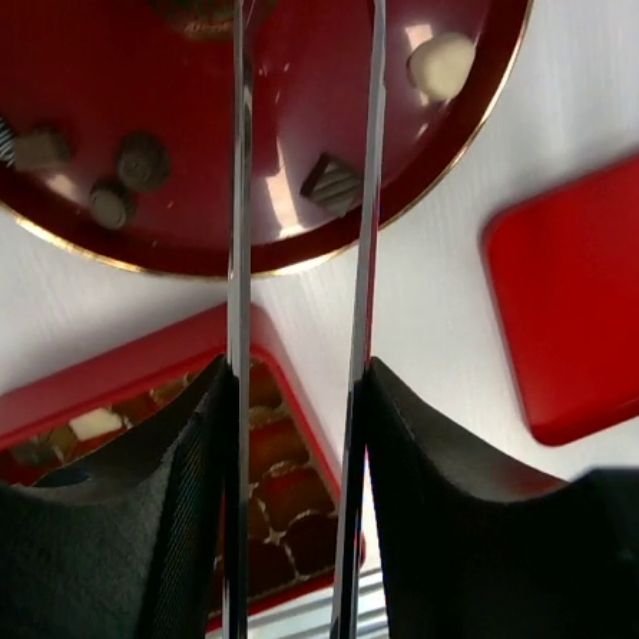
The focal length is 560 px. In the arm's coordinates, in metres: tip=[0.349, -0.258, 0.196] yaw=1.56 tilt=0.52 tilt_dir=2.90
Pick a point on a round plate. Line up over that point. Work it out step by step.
Round plate: pixel (80, 59)
Where the gripper would land: (257, 217)
Gap right in the image ≈ -0.082 m
Gap up in the image ≈ 0.080 m
Image right, in the arm's axes = (cos(yaw), sin(yaw)) = (cos(1.56), sin(1.56)) = (0.011, 1.000)
Image up, in the arm's axes = (-sin(yaw), cos(yaw)) = (-1.000, 0.011)
Move = gap right × image right + gap up × image up = -0.082 × (0.011, 1.000) + 0.080 × (-1.000, 0.011) = (-0.081, -0.081) m
Goal = tip + move = (0.349, -0.258) + (-0.081, -0.081) = (0.268, -0.339) m
Length of the move = √((-0.081)² + (-0.081)²) = 0.115 m
Lined up to begin with (within 0.02 m)? 0.115 ≥ 0.02, so no
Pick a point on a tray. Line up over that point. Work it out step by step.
Tray: pixel (628, 270)
Where the gripper would land: (257, 217)
Gap right in the image ≈ 0.234 m
Gap up in the image ≈ -0.040 m
Image right, in the arm's axes = (cos(yaw), sin(yaw)) = (cos(1.56), sin(1.56)) = (0.011, 1.000)
Image up, in the arm's axes = (-sin(yaw), cos(yaw)) = (-1.000, 0.011)
Move = gap right × image right + gap up × image up = 0.234 × (0.011, 1.000) + (-0.040) × (-1.000, 0.011) = (0.043, 0.234) m
Goal = tip + move = (0.349, -0.258) + (0.043, 0.234) = (0.392, -0.024) m
Length of the move = √(0.043² + 0.234²) = 0.238 m
Lined up to begin with (within 0.02 m)? 0.238 ≥ 0.02, so no
